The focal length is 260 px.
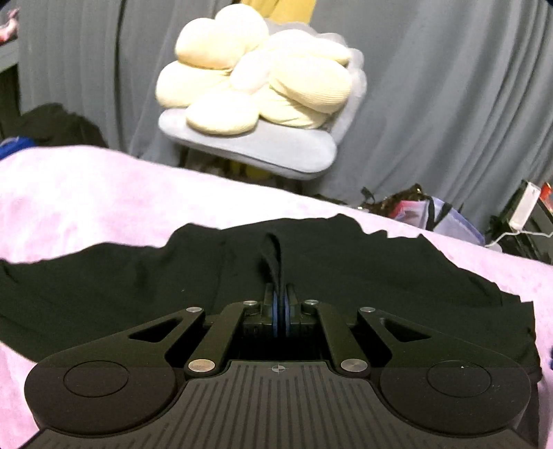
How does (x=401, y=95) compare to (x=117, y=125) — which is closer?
(x=401, y=95)

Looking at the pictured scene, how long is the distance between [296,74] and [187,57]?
278 mm

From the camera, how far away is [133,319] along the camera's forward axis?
15.4 centimetres

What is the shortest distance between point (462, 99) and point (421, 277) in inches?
35.43

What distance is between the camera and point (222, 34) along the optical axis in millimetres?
518

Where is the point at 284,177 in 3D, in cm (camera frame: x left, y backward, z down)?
(-1.6, -57.0, -11.5)

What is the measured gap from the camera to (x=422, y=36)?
1.911 feet

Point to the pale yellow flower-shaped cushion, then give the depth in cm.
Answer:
(256, 69), 56.8 cm

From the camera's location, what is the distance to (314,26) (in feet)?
2.194

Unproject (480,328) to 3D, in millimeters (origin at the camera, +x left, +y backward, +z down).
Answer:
(-224, -203, 109)

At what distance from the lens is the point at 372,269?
0.801 ft

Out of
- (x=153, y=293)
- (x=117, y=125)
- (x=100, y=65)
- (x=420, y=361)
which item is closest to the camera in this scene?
(x=420, y=361)

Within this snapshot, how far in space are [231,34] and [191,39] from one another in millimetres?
118

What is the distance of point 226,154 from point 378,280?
0.414 meters

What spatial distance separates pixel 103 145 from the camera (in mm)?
873

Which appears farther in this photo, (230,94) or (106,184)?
(230,94)

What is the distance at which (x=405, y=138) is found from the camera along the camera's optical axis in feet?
2.801

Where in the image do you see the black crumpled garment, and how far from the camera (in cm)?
(346,269), 23.7 cm

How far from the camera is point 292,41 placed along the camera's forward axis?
558mm
